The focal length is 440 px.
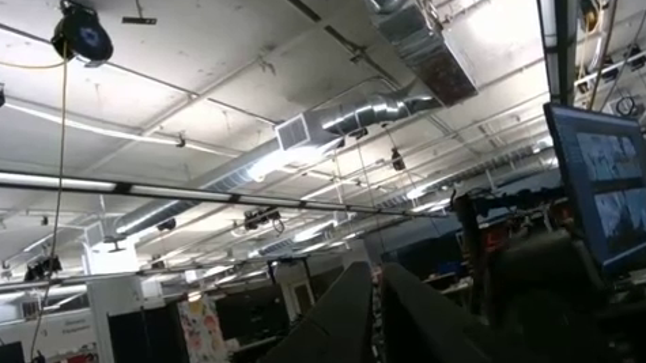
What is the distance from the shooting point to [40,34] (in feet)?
5.960

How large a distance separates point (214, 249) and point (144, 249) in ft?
2.146

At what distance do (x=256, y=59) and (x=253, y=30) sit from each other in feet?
0.766

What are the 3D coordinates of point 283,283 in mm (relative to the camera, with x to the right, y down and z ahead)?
(-364, 949, 4053)

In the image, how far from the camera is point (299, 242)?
4.201 meters

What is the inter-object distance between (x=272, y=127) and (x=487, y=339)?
3.223 metres

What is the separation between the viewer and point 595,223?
992 mm

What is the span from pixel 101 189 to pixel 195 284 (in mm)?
2100

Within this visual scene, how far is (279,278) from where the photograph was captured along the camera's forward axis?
13.375ft

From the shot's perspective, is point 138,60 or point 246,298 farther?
point 246,298

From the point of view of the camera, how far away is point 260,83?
270.0cm

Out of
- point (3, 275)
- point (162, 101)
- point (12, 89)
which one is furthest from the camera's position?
point (3, 275)

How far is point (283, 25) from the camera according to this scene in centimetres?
228.0

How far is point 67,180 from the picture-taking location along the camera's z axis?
6.783 ft

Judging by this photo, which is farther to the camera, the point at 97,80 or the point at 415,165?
the point at 415,165

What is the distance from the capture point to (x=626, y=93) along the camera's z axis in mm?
3903

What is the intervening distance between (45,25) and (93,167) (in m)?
1.343

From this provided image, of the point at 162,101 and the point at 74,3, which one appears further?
the point at 162,101

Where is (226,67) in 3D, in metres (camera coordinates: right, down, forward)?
(-0.526, -0.621, 2.451)

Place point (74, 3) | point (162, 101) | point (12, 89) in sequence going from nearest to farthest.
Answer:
point (74, 3), point (12, 89), point (162, 101)

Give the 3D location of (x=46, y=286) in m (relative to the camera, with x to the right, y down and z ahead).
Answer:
(-2.344, 0.892, 3.732)

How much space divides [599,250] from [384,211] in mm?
3258

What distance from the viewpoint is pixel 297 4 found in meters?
2.172
